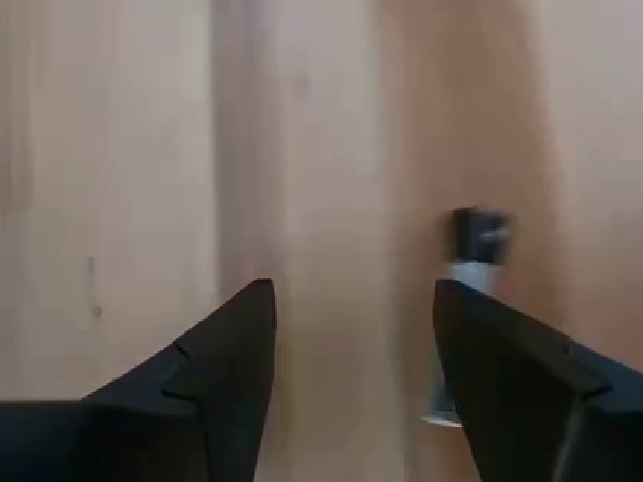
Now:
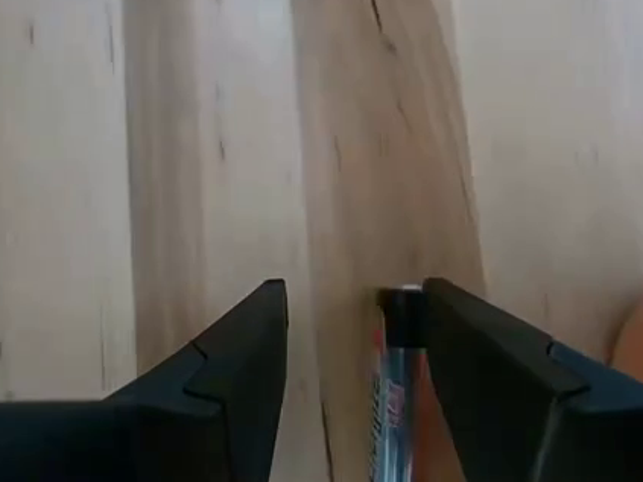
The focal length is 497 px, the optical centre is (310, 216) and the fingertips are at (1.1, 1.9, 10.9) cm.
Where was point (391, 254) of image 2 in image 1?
[467, 181]
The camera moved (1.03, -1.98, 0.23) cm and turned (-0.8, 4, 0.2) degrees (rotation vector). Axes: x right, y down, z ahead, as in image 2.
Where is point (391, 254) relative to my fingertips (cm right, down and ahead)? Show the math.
Same point in image 1: (467, 181)
Lens distortion: small
Without the rotation = (467, 181) rotated by (0.8, -4, -0.2) degrees = (430, 174)
Shift in y = 174 - 254 = -80 px
Pixels from centre = 174 - 216 = -42 px
Depth = (focal length * move down - pixels from centre * move ahead) / shift = (497 * (-1.98) - (-42) * 0.23) / (-80) = (-984.06 - (-9.66)) / (-80) = -974.4 / (-80) = 12.2 cm
Right of the camera = (x - centre x) * depth / focal length = (391 - 310) * 12.2 / 497 = 2.0 cm
Down from the camera = (y - centre y) * depth / focal length = (254 - 216) * 12.2 / 497 = 0.9 cm
From the fingertips = (right, down, depth) - fingertips = (2.0, 0.9, 12.2) - (1.1, 1.9, 10.9) = (0.9, -1.0, 1.3) cm
Between the fingers? no
